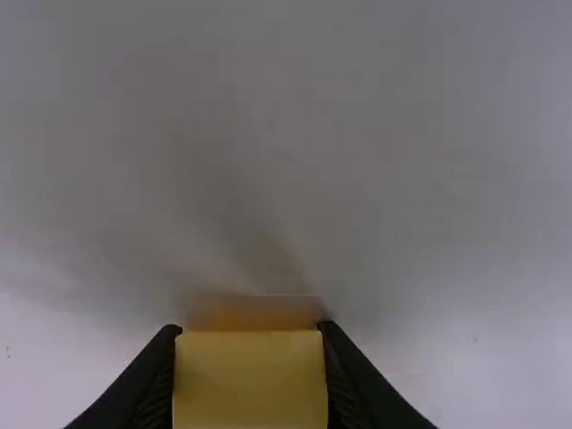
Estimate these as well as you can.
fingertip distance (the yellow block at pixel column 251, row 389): 1.5 centimeters
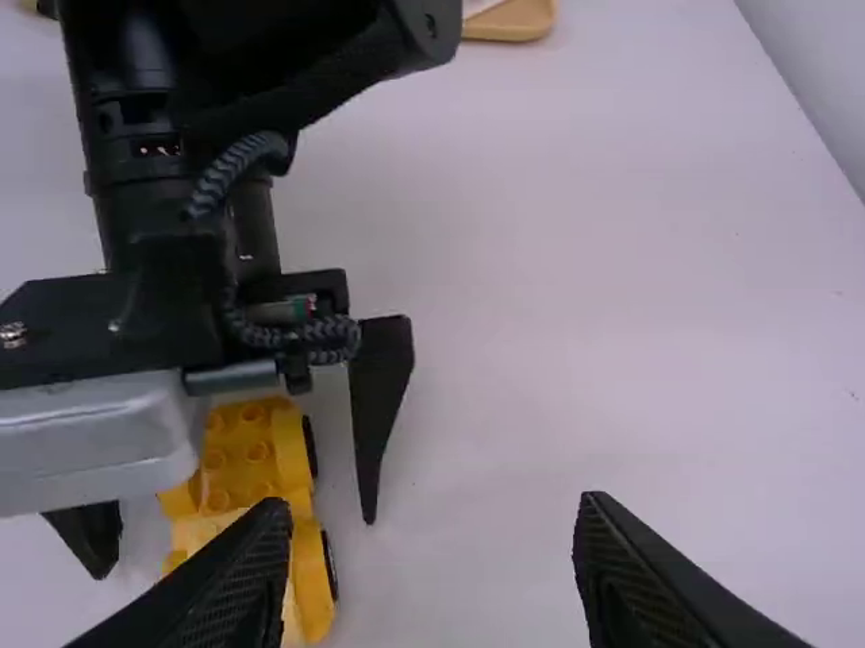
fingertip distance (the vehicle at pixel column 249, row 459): 13.2 centimeters
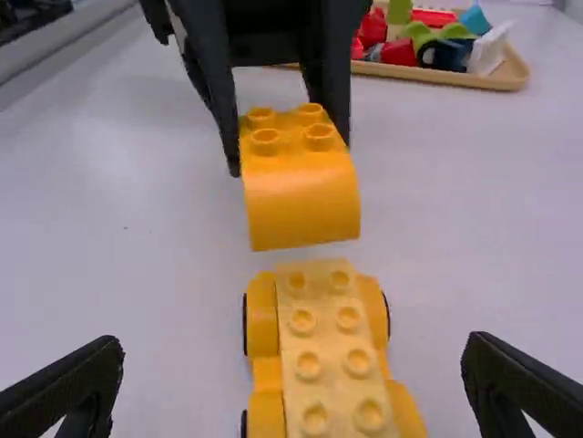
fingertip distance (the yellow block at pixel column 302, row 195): 4.2 centimeters
